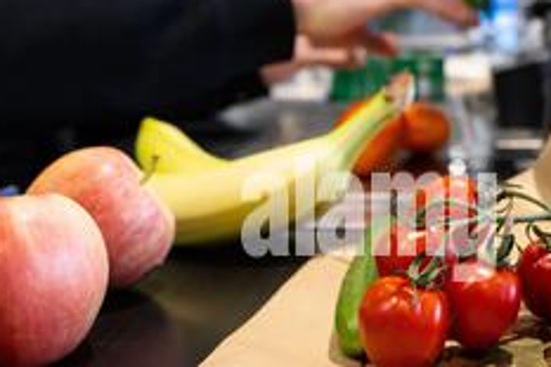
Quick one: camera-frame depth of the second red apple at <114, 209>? The depth is 618 mm.
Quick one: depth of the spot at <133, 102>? The depth is 910 mm.
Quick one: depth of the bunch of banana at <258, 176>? The depth is 700 mm.
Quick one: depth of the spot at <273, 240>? The depth is 720 mm.
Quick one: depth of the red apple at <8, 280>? The depth is 539 mm.
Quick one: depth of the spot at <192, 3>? The depth is 888 mm.
